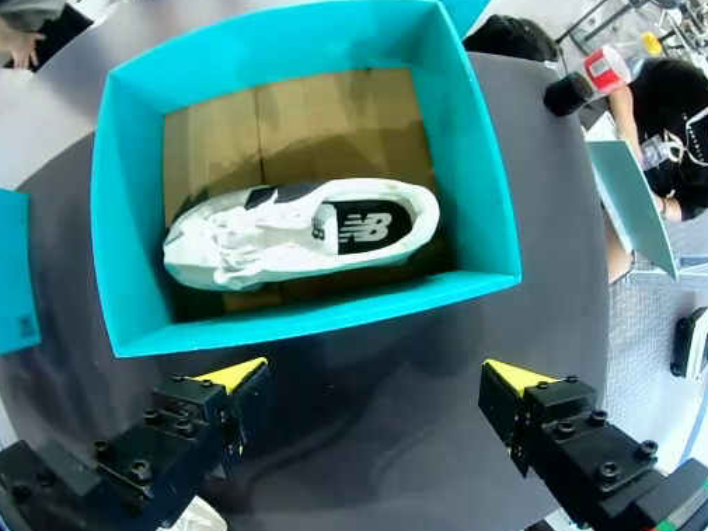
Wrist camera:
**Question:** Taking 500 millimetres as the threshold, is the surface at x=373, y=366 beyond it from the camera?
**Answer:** No

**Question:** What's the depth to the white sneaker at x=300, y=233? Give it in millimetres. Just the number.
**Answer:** 242

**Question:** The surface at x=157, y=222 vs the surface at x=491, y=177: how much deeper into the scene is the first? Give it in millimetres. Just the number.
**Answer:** 81

